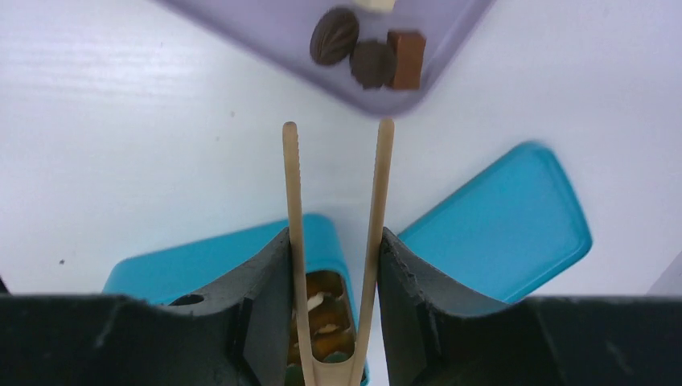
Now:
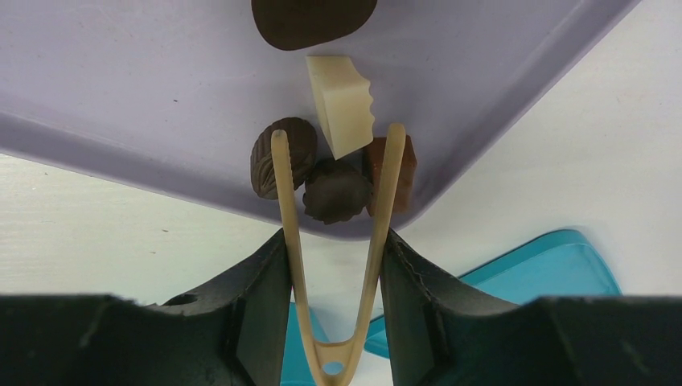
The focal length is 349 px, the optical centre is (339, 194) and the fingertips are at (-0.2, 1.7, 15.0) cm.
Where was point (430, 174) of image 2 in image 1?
[434, 62]
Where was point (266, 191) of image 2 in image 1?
[324, 55]
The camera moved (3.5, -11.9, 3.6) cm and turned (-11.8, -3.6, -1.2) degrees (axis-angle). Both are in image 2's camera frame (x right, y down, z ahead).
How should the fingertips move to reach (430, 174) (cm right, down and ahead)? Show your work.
In image 1: (434, 62)
Lens distortion: small
With the camera's turn undone = (434, 62) rotated by (11.8, 3.6, 1.2) degrees = (474, -30)
Disparity in y = -30 - 174 = -204 px
Pixels from centre = -30 - 194 = -224 px
Depth = (focal length * move down - pixels from centre * move ahead) / disparity = (349 * (-11.9) - (-224) * 3.6) / (-204) = (-4153.1 - (-806.4)) / (-204) = -3346.7 / (-204) = 16.4 cm
Right of the camera = (x - centre x) * depth / focal length = (430 - 339) * 16.4 / 349 = 4.3 cm
Down from the camera = (y - centre y) * depth / focal length = (174 - 194) * 16.4 / 349 = -0.9 cm
Offset = (right, down, depth) - fingertips = (4.3, -0.9, 16.4) - (-0.2, 1.7, 15.0) = (4.5, -2.6, 1.4) cm
Would closing now pinch that exact spot? no
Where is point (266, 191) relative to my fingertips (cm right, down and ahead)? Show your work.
In image 1: (324, 55)
Lens distortion: small
With the camera's turn undone = (324, 55) rotated by (11.8, 3.6, 1.2) degrees = (350, -37)
Disparity in y = -37 - 191 = -228 px
Pixels from centre = -37 - 194 = -231 px
Depth = (focal length * move down - pixels from centre * move ahead) / disparity = (349 * (-11.9) - (-231) * 3.6) / (-228) = (-4153.1 - (-831.6)) / (-228) = -3321.5 / (-228) = 14.6 cm
Right of the camera = (x - centre x) * depth / focal length = (266 - 339) * 14.6 / 349 = -3.1 cm
Down from the camera = (y - centre y) * depth / focal length = (191 - 194) * 14.6 / 349 = -0.1 cm
Offset = (right, down, depth) - fingertips = (-3.1, -0.1, 14.6) - (-0.2, 1.7, 15.0) = (-2.9, -1.8, -0.4) cm
Would closing now pinch that exact spot? maybe
